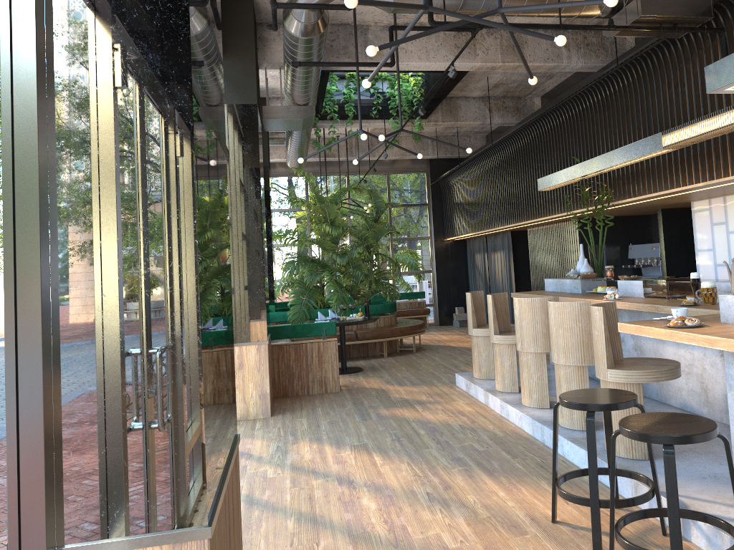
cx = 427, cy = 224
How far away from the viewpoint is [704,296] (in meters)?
4.59

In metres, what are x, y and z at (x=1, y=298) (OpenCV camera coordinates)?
(-1.04, 0.18, 1.55)

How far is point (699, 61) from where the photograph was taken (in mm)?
5771

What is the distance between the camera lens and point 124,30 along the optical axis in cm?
180

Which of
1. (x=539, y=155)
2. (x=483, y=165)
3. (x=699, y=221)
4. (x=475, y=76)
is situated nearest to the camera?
(x=699, y=221)

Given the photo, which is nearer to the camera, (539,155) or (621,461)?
(621,461)

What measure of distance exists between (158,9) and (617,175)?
6.21m

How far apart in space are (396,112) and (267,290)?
15.0 ft

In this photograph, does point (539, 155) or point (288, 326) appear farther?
point (539, 155)

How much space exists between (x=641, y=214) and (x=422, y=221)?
267 inches

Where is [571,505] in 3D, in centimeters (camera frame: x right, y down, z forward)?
(85, 165, 373)

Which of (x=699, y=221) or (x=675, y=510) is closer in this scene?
(x=675, y=510)

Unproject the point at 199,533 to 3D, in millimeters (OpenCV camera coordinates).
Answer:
(-621, 846, 1737)

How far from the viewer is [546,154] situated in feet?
30.2

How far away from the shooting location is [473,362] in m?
7.27

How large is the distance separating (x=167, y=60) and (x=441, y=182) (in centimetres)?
1353

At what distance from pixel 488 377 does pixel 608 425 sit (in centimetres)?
351

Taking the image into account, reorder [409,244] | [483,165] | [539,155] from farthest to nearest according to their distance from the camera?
[409,244], [483,165], [539,155]

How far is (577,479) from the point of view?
13.7 feet

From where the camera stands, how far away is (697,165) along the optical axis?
592 cm

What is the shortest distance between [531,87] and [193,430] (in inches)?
397

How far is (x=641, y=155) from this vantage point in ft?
18.7

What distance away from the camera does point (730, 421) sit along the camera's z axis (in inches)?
136
